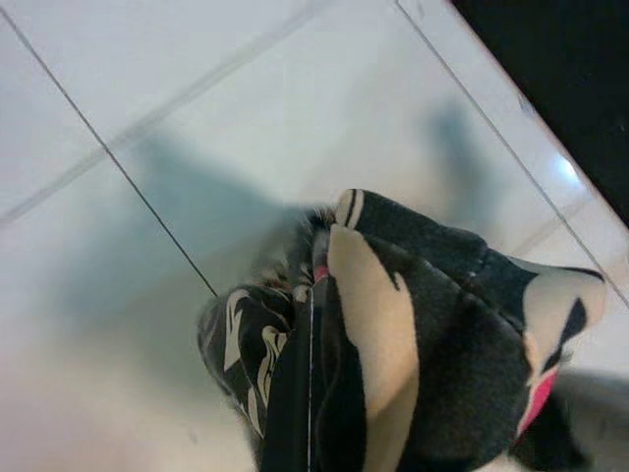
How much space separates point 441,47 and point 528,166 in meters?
0.277

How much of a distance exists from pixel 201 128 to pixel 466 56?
0.508 m

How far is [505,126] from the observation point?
2.454 ft

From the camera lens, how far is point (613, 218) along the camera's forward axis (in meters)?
0.767

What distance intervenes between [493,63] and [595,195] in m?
0.320

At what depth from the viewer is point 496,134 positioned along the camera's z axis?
29.35 inches

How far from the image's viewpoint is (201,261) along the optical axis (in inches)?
26.55

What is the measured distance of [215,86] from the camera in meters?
0.693

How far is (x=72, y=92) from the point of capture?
66.8 centimetres

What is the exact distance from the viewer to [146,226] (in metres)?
0.672

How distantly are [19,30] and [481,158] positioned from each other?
2.717 ft

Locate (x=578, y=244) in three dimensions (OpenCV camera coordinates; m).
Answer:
(0.500, 0.021, 0.749)

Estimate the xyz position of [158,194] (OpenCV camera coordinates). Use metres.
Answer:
(-0.267, -0.067, 0.678)

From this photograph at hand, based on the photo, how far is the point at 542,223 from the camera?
0.737 meters
